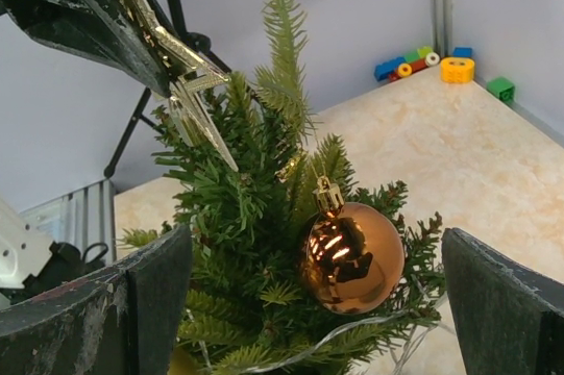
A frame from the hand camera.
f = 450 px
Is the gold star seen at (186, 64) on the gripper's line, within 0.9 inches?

no

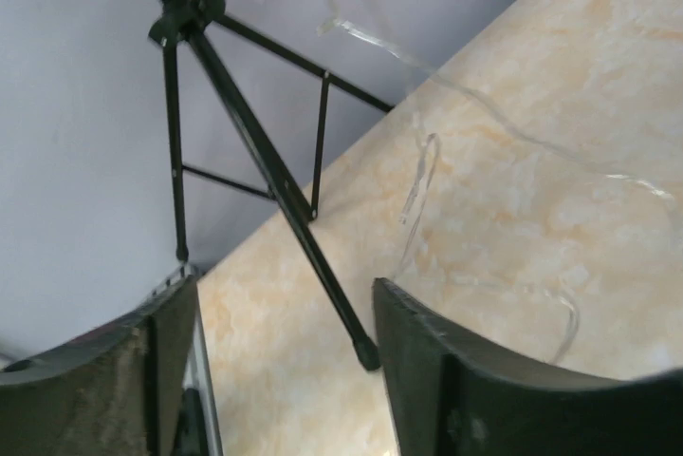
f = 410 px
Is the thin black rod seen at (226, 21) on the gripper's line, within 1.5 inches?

no

